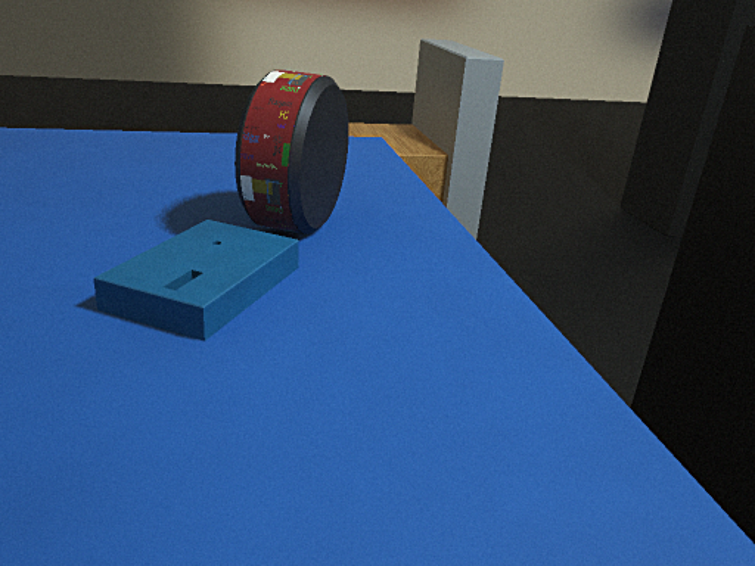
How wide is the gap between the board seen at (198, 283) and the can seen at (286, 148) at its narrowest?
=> 0.5in.
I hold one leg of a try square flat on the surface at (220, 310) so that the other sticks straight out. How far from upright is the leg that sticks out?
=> 90 degrees.
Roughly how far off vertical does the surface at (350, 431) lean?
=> 90 degrees.
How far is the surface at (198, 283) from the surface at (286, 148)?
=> 3.4in.
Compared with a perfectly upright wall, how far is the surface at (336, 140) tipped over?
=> 0 degrees.
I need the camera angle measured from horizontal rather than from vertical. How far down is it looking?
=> 26 degrees.
